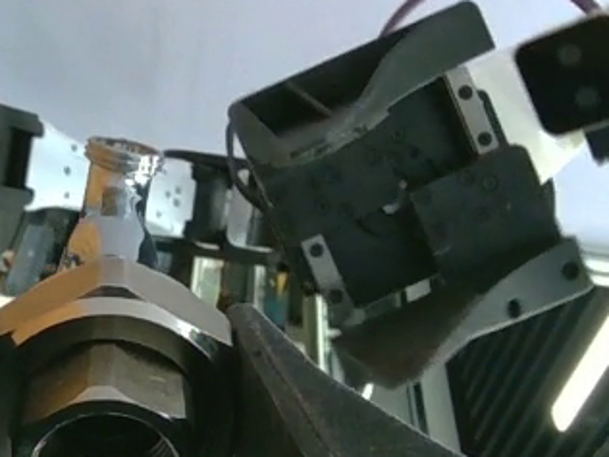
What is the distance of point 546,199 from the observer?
0.347 meters

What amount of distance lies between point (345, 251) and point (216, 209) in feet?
1.169

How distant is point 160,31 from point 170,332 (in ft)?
2.401

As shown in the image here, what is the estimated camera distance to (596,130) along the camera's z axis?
357mm

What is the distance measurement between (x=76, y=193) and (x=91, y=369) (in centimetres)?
46.6

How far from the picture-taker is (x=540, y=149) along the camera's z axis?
1.164 feet

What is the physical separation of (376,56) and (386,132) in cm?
3.0

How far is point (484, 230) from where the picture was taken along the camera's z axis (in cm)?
33.9

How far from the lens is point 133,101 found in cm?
85.8

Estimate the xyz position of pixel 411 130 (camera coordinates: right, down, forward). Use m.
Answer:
(0.040, -0.039, 0.341)

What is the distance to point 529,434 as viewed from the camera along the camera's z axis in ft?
13.667

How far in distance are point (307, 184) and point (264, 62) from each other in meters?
0.525

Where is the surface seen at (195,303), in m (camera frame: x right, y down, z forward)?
(-0.017, 0.012, 0.128)

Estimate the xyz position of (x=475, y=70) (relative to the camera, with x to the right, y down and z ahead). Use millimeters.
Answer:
(64, -62, 346)

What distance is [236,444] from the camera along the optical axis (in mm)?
120

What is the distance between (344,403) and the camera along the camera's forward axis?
95 millimetres

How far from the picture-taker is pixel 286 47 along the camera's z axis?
823 mm

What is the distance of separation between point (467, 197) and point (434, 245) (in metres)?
0.022
